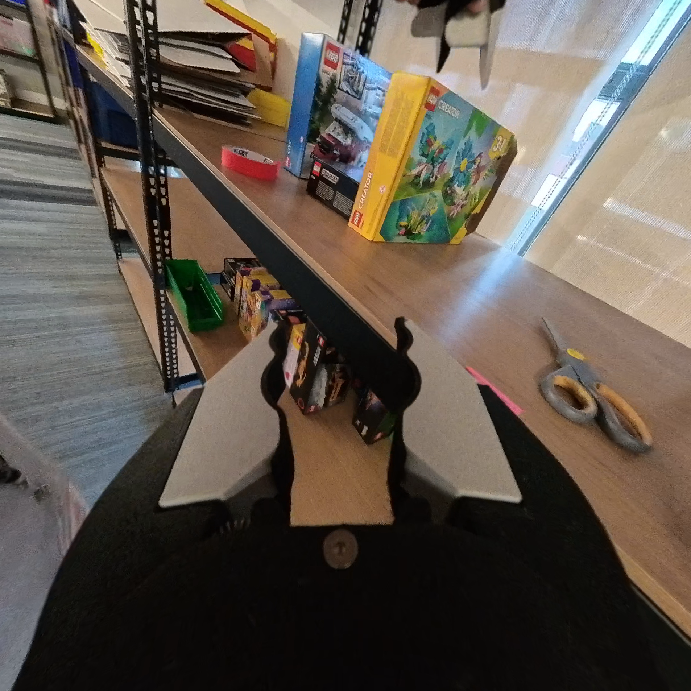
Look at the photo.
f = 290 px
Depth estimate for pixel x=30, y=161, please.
Looks like 2987 mm.

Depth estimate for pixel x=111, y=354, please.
Looks like 1541 mm.

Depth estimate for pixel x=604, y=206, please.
Looks like 575 mm.

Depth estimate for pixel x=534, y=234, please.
Looks like 673 mm.

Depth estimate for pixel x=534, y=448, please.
Looks like 72 mm.

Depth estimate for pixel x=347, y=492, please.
Looks like 671 mm.

